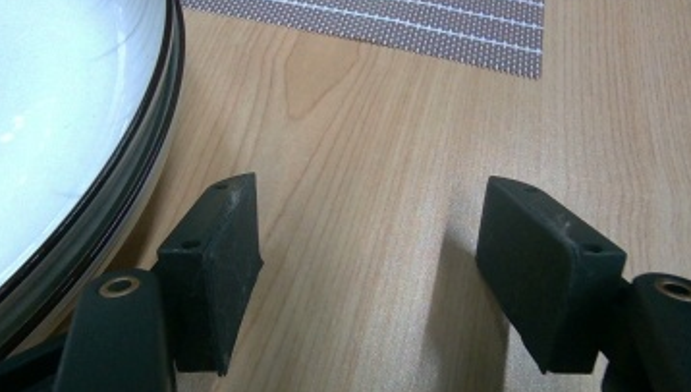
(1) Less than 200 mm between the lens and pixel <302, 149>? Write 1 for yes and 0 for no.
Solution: 1
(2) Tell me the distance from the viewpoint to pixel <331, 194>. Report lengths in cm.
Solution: 11.6
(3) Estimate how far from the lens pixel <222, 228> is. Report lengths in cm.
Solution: 7.2
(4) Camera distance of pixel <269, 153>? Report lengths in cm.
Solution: 12.2
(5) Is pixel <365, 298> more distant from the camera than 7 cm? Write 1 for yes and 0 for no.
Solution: 1
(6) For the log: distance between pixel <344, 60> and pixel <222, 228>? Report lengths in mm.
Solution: 88
